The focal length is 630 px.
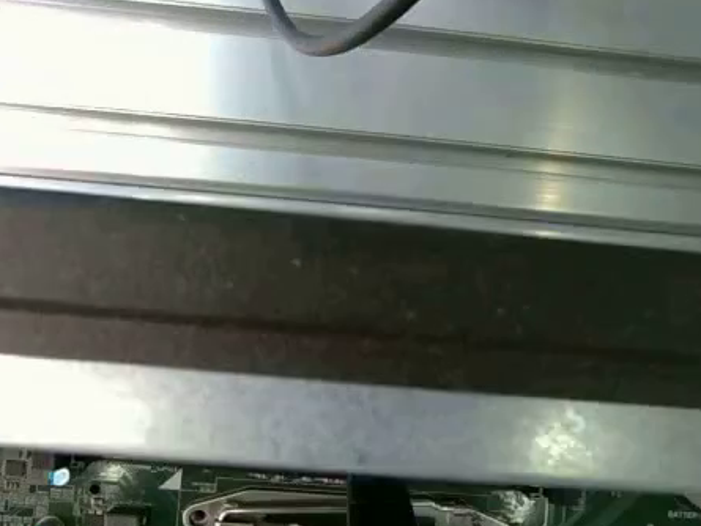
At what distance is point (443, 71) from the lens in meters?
0.233

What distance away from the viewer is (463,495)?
7.68 inches

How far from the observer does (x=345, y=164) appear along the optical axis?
23.0 cm

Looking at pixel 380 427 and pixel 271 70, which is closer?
pixel 380 427

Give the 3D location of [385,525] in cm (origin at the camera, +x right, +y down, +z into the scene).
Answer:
(0.7, 5.3, 12.3)

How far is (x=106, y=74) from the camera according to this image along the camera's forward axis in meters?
0.224

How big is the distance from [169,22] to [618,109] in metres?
0.168

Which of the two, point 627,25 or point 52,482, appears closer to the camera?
point 52,482

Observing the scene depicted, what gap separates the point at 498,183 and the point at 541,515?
0.117 metres

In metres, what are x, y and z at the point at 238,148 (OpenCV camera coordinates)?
(-0.040, -0.041, 0.227)

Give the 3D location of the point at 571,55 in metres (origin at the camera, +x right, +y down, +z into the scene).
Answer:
(0.082, -0.077, 0.237)

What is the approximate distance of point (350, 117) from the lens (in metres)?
0.230

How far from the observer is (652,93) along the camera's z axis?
23.8 centimetres

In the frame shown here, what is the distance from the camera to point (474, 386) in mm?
47

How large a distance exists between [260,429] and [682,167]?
23.7 cm

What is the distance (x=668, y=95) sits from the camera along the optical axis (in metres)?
0.239

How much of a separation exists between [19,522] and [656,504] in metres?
0.203

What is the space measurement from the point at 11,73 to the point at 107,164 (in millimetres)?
46

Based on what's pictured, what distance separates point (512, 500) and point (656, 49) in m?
0.174

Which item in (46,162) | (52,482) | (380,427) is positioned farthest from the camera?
(46,162)

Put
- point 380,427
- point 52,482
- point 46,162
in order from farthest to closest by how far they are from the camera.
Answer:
point 46,162 → point 52,482 → point 380,427

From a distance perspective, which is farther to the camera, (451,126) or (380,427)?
(451,126)

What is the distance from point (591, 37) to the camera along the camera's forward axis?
0.238 meters
